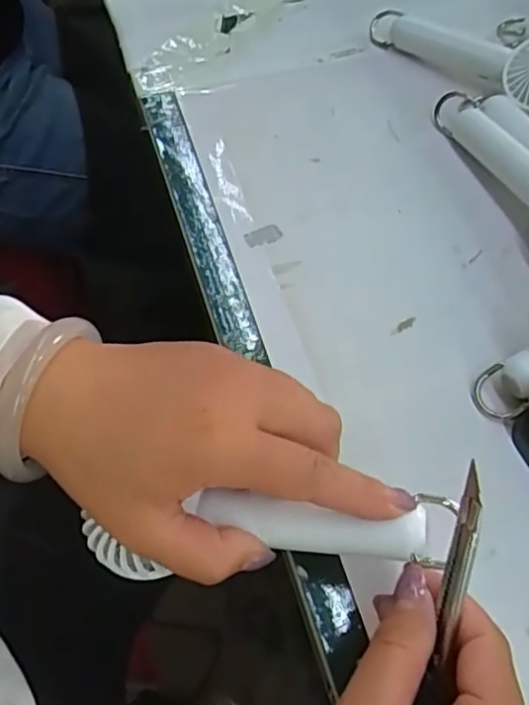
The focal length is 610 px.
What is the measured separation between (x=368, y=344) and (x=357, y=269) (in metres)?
0.052

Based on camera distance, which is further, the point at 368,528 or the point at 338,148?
the point at 338,148

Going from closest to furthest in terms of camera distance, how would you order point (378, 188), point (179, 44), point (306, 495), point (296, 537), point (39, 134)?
1. point (306, 495)
2. point (296, 537)
3. point (378, 188)
4. point (179, 44)
5. point (39, 134)

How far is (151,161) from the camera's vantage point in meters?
0.692

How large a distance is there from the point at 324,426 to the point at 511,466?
0.425ft

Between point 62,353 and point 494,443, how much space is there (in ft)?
0.731

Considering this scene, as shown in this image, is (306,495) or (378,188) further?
(378,188)

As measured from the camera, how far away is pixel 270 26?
18.92 inches

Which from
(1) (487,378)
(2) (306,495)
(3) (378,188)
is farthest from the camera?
(3) (378,188)

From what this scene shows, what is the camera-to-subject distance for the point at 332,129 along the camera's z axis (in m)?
0.424

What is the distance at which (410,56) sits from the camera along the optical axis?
0.468 m

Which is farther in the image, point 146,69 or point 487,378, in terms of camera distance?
point 146,69

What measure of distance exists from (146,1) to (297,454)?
16.23 inches

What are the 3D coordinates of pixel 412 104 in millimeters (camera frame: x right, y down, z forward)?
(112, -188, 450)

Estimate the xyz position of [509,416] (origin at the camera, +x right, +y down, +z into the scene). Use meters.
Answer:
(0.132, 0.035, 0.328)

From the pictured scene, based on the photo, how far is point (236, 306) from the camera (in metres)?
0.357

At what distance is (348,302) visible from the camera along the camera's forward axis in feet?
1.189

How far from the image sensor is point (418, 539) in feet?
0.814

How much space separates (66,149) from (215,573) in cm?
53.9

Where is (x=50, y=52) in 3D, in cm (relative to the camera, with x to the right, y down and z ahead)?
(-25.3, -35.6, 71.5)

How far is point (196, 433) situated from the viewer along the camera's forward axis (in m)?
0.222

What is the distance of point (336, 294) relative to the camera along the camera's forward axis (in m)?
0.364

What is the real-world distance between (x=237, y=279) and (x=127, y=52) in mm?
213
